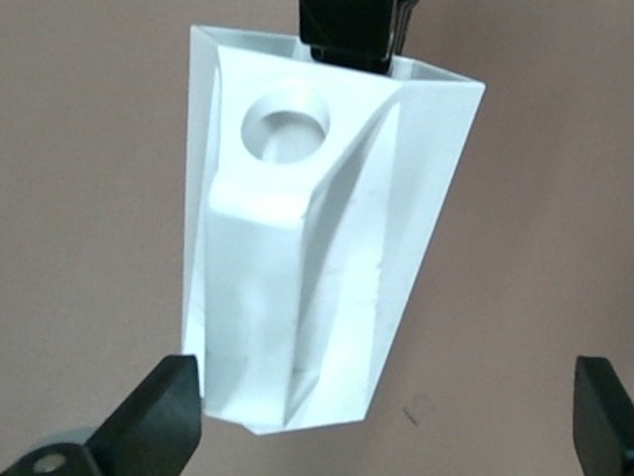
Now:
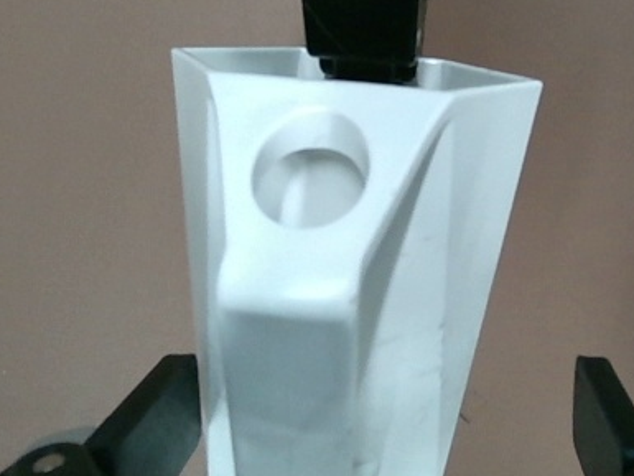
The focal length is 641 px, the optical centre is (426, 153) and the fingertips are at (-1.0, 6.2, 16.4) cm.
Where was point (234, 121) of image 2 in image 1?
[234, 83]
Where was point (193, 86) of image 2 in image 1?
[205, 56]
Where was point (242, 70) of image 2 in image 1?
[247, 47]
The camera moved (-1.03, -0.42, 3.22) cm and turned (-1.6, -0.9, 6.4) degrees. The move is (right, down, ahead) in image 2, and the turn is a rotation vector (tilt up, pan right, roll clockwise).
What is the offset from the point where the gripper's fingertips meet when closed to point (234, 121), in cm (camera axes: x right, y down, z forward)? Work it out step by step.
In image 1: (234, 83)
Lens distortion: too large to triangulate
Estimated depth ≈ 14.9 cm
Right of the camera = (x - centre x) · depth / focal length = (234 - 426) · 14.9 / 641 = -4.5 cm
Down from the camera = (y - centre y) · depth / focal length = (121 - 153) · 14.9 / 641 = -0.7 cm
Offset = (right, down, depth) - fingertips = (-4.5, -0.7, 14.9) - (-1.0, 6.2, 16.4) = (-3.5, -6.9, -1.5) cm
Would closing now pinch that exact spot? no
